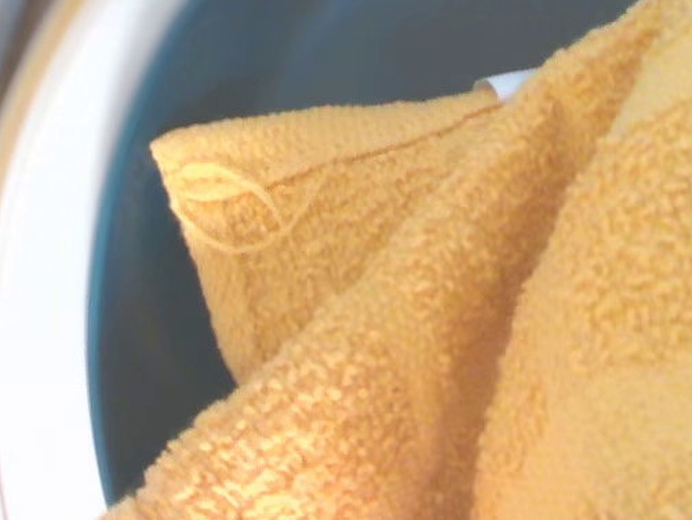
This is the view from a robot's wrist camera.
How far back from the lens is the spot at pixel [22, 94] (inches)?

6.2 in

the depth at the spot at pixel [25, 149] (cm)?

15.6 cm

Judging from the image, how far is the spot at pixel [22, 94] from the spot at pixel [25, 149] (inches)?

0.4 in

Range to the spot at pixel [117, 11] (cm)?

16.1 cm

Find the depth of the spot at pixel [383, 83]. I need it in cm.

17.6 cm

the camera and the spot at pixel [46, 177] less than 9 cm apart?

no

